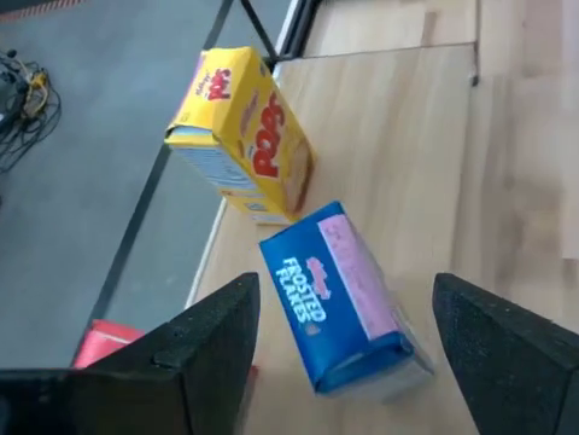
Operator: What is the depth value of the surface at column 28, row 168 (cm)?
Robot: 217.9 cm
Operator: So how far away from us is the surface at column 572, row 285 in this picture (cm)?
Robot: 26.1 cm
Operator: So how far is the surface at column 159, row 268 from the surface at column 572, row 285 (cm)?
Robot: 143.4 cm
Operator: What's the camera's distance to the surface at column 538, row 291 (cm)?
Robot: 26.8 cm
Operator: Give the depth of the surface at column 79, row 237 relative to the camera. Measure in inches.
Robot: 69.9 in
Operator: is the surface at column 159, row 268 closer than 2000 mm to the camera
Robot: yes
